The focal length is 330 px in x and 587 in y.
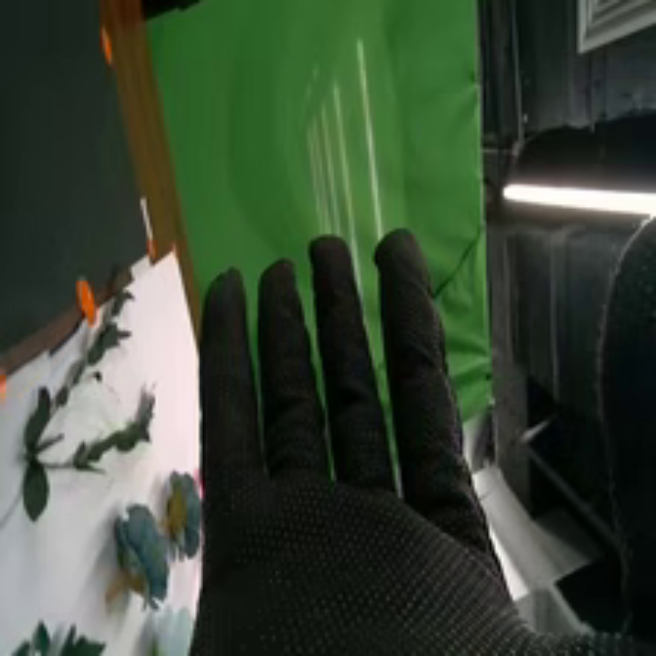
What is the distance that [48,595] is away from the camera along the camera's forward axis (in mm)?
163

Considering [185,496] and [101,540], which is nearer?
[101,540]

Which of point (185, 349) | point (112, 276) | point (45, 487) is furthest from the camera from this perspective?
point (185, 349)

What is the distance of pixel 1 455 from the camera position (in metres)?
0.154

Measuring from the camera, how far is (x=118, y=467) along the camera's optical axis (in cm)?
23.1

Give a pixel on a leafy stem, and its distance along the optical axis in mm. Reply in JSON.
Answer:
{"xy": [95, 446], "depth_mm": 213}

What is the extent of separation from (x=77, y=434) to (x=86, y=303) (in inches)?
2.21

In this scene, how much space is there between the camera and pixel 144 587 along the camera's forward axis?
209 mm

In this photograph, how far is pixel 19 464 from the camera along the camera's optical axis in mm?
161

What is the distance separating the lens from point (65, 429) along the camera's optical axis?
0.192 metres

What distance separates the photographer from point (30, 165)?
0.201 meters

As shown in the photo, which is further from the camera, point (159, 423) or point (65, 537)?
point (159, 423)

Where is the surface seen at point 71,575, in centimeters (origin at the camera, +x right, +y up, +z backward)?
(-14.1, -7.6, -17.8)

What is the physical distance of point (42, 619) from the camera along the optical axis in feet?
0.520

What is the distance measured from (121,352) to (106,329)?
0.056 feet

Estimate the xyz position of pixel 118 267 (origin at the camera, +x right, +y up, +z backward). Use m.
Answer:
(-0.178, 0.027, -0.275)

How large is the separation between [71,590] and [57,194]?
0.468ft

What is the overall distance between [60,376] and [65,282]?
3.9 centimetres
